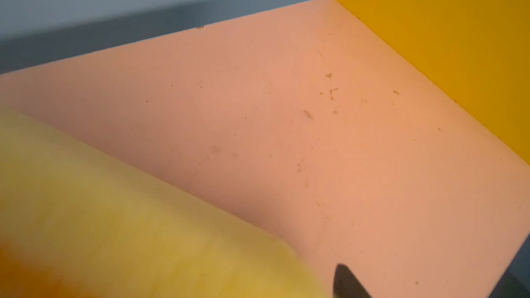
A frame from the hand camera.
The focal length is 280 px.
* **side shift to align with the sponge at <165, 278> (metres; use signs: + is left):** +0.026
